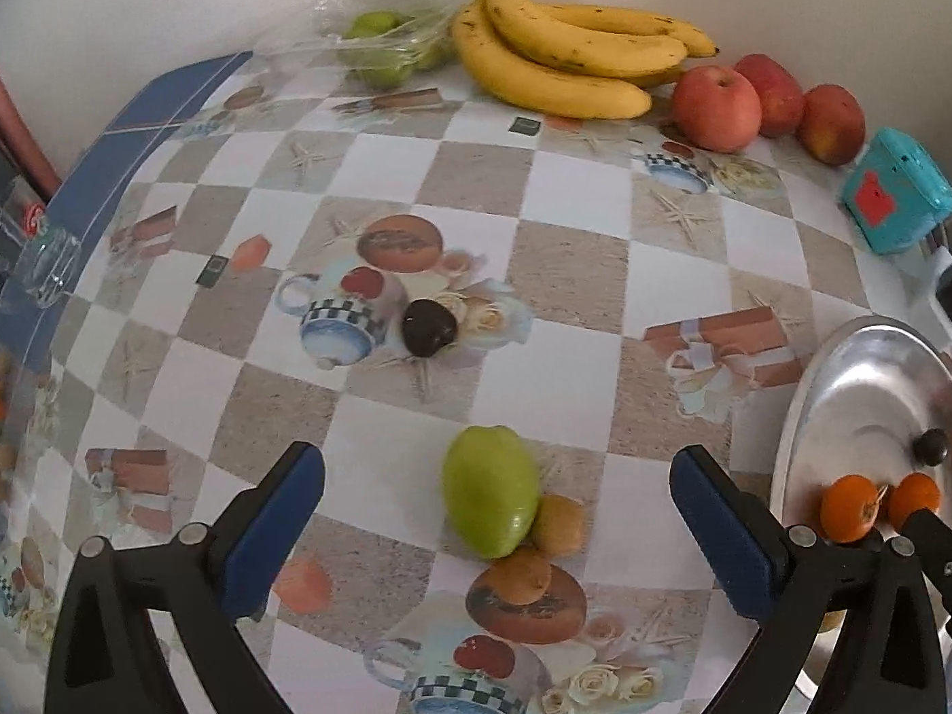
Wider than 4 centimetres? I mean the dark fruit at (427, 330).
no
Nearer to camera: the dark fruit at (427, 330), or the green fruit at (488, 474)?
the green fruit
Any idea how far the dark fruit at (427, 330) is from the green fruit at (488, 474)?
approx. 7.5 centimetres
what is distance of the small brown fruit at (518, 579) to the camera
approx. 14.0 centimetres
